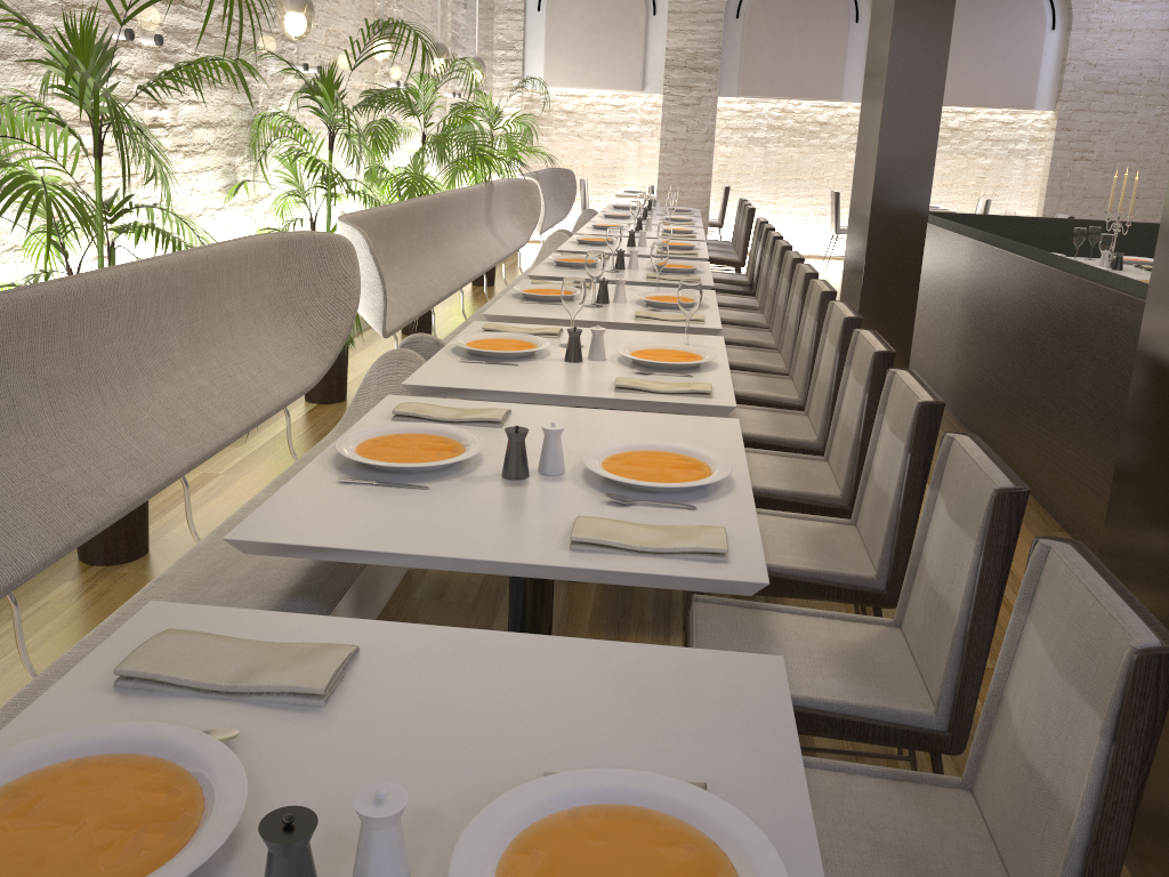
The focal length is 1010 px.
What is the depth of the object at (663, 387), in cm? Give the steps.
Edge pixels: (614, 383), (712, 389)
Actual span ≈ 28.1 cm
Span in pixels = sqrt((712 - 614)^2 + (389 - 383)^2) = 98 px
Depth = focal length * actual span / span in pixels = 1010 * 28.1 / 98 = 289.6 cm
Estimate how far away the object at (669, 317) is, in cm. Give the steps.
Edge pixels: (634, 314), (705, 319)
Actual span ≈ 28.2 cm
Span in pixels = sqrt((705 - 634)^2 + (319 - 314)^2) = 71 px
Depth = focal length * actual span / span in pixels = 1010 * 28.2 / 71 = 401.2 cm
